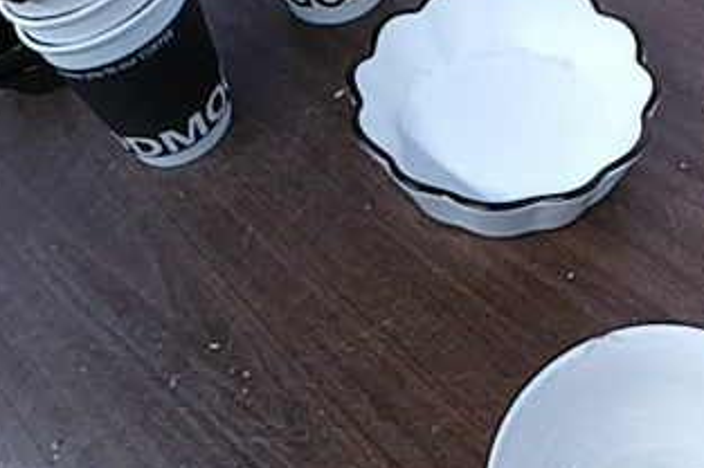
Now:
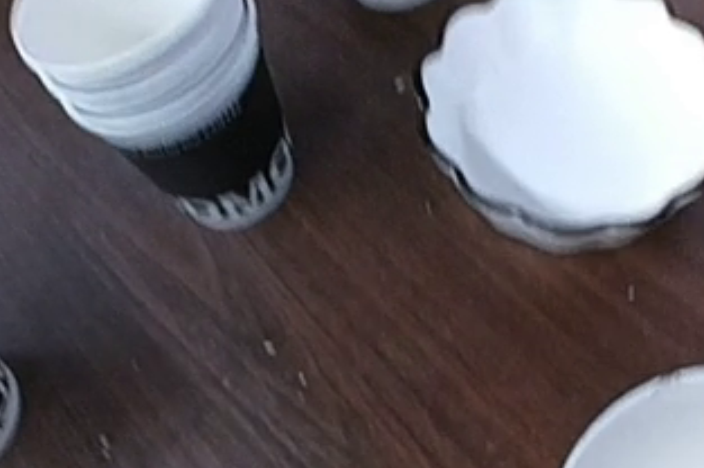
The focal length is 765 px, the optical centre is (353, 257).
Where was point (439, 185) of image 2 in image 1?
[376, 182]
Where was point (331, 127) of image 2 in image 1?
[273, 136]
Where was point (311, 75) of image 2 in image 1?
[254, 90]
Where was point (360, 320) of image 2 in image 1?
[302, 315]
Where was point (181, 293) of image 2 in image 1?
[128, 299]
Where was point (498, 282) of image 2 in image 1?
[436, 271]
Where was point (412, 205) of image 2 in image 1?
[351, 204]
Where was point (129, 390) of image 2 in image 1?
[78, 394]
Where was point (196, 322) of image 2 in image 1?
[143, 326]
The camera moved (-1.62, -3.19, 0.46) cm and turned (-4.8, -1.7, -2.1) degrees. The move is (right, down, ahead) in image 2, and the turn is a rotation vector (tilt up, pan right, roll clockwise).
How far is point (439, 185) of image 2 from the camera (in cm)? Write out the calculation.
Match in image 1: (376, 182)
Lens distortion: small
Corrected for the turn = (376, 182) rotated by (4.8, 1.7, 2.1) degrees = (403, 118)
Parallax in y = 118 - 185 = -67 px
Pixels from centre = 118 - 257 = -139 px
Depth = (focal length × move down - pixels from centre × move ahead) / parallax = (765 × (-3.19) - (-139) × 0.46) / (-67) = (-2440.35 - (-63.94)) / (-67) = -2376.41 / (-67) = 35.5 cm
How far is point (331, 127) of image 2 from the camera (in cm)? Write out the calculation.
Match in image 1: (273, 136)
Lens distortion: small
Corrected for the turn = (273, 136) rotated by (4.8, 1.7, 2.1) degrees = (300, 67)
Parallax in y = 67 - 127 = -60 px
Pixels from centre = 67 - 257 = -190 px
Depth = (focal length × move down - pixels from centre × move ahead) / parallax = (765 × (-3.19) - (-190) × 0.46) / (-60) = (-2440.35 - (-87.4)) / (-60) = -2352.95 / (-60) = 39.2 cm
